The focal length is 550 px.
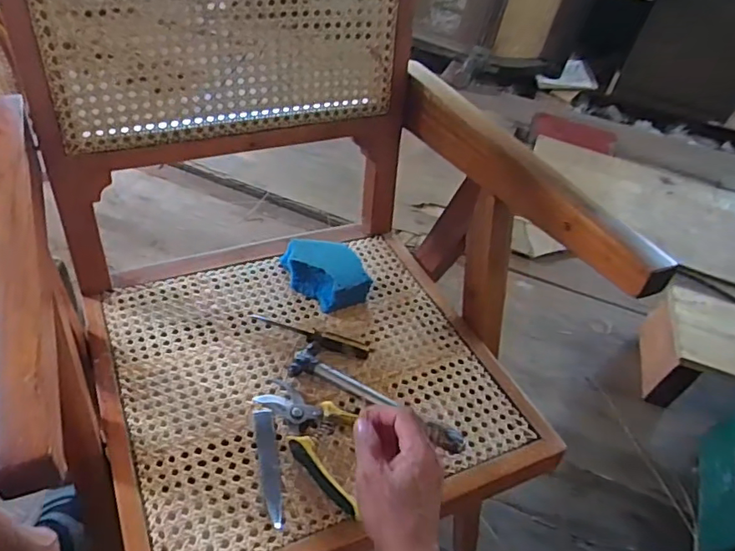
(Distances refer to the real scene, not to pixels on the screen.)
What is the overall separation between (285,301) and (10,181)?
0.395 meters

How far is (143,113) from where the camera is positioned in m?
0.656

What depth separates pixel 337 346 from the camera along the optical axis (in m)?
0.753

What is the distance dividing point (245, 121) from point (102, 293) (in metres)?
0.315

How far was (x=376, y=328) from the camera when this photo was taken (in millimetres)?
789

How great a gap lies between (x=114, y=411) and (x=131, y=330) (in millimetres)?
126

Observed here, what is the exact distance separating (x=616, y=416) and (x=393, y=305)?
712 millimetres

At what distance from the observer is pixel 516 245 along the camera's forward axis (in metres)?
1.735

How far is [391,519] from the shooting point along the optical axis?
44.3cm

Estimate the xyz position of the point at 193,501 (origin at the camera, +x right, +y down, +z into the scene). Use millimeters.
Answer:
(-185, 240, 569)

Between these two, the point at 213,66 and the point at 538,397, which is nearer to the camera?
the point at 213,66

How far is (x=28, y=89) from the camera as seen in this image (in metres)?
0.590

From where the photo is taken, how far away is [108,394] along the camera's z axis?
2.095 ft

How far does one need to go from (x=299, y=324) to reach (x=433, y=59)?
2.303 m

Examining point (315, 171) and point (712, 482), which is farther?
point (315, 171)

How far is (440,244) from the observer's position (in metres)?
0.845

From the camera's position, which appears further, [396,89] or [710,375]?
[710,375]

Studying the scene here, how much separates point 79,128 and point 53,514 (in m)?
0.650

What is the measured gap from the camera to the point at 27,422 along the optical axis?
1.081ft

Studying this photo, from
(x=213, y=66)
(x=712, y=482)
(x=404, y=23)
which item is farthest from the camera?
(x=712, y=482)

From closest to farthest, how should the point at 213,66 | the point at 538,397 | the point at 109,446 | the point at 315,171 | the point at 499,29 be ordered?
the point at 109,446 < the point at 213,66 < the point at 538,397 < the point at 315,171 < the point at 499,29

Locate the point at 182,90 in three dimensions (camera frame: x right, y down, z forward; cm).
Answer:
(-23.0, -23.0, 66.4)

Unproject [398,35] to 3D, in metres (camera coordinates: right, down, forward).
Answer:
(0.042, -0.335, 0.770)
